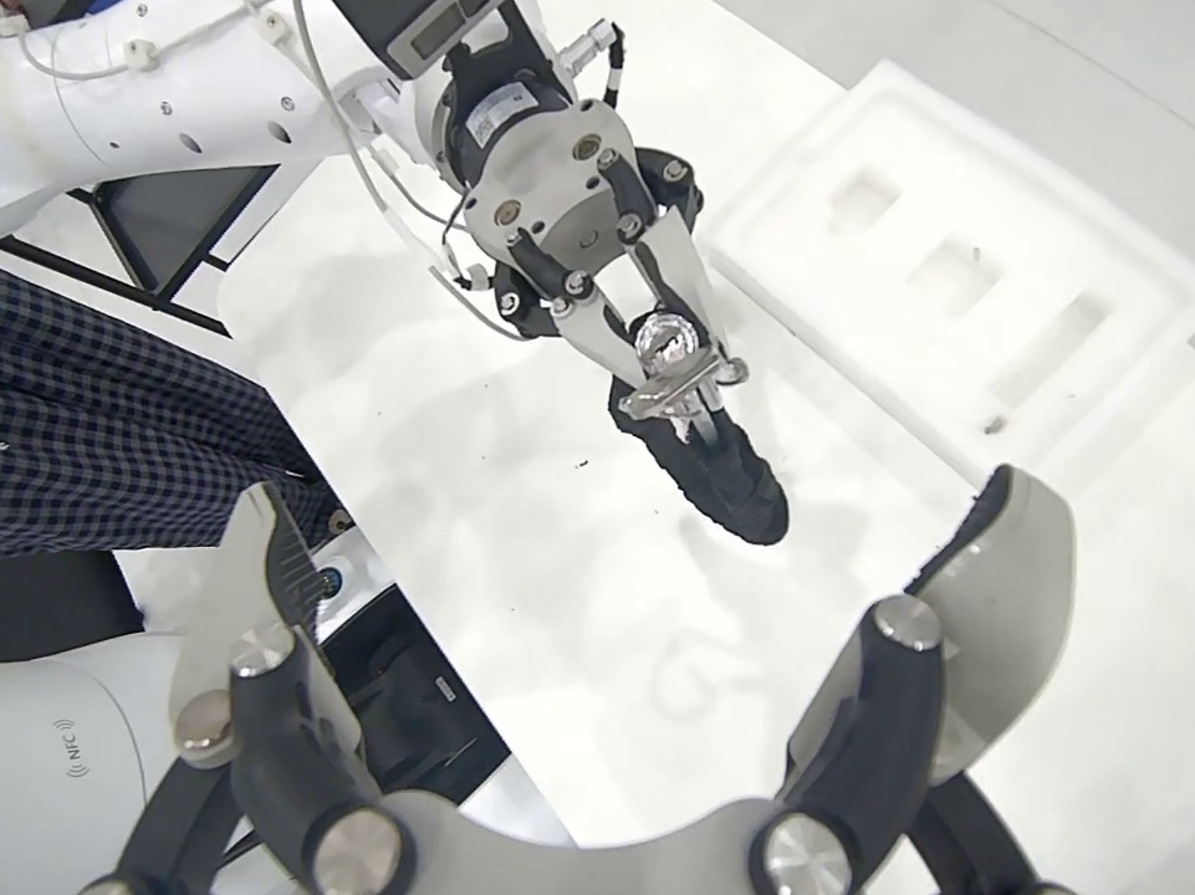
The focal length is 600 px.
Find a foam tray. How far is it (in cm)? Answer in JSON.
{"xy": [1149, 292], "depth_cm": 38.7}
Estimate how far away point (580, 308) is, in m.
0.218
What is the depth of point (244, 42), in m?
0.275
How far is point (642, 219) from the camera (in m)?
0.213
